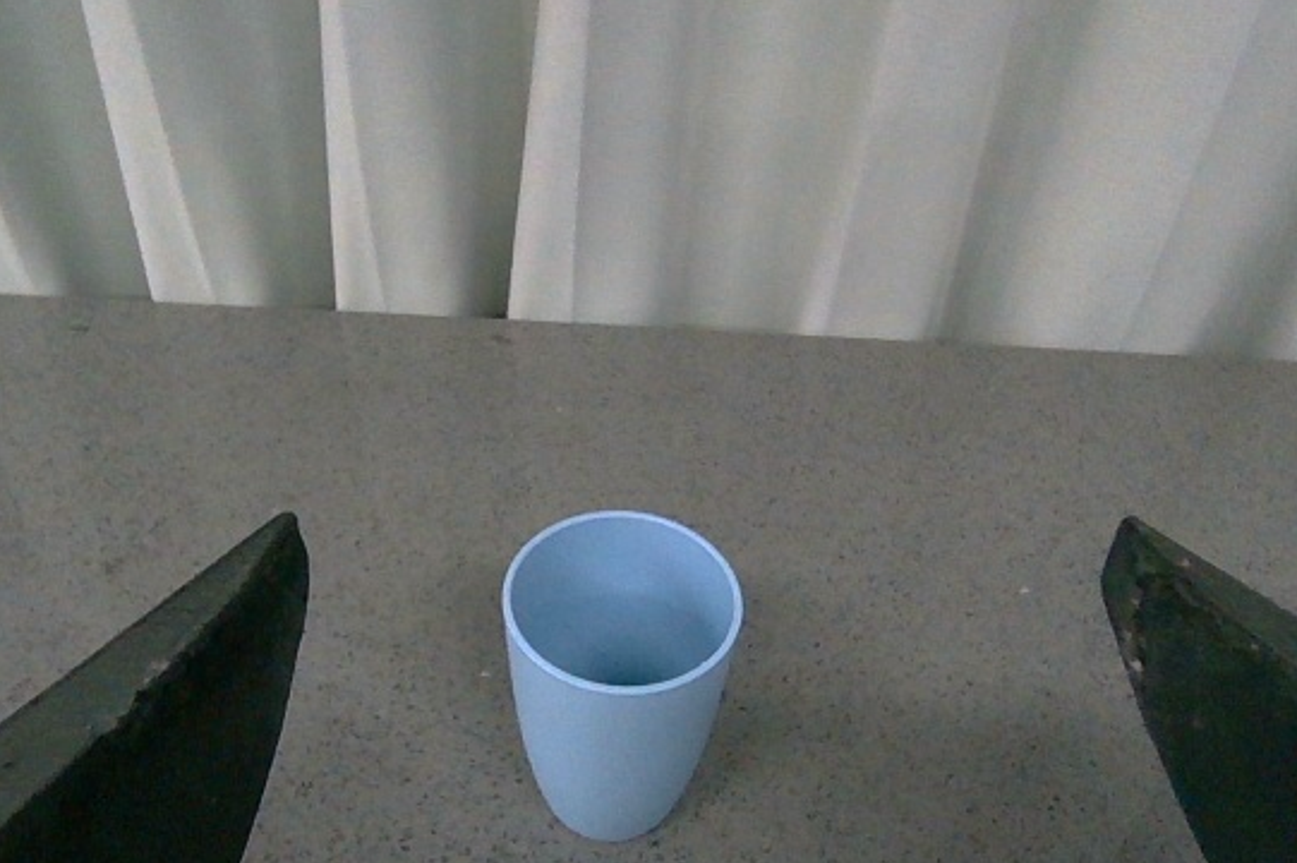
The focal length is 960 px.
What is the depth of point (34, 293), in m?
0.687
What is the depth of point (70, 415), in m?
0.564
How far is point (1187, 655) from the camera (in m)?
0.086
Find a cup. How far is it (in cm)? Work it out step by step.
Position in the image: (622, 610)
Opposite edges: (623, 511), (623, 837)
Apparent span = 837 - 511 = 326 px
Real span: about 11.5 cm
Depth = focal length * real span / apparent span = 960 * 11.5 / 326 = 33.9 cm
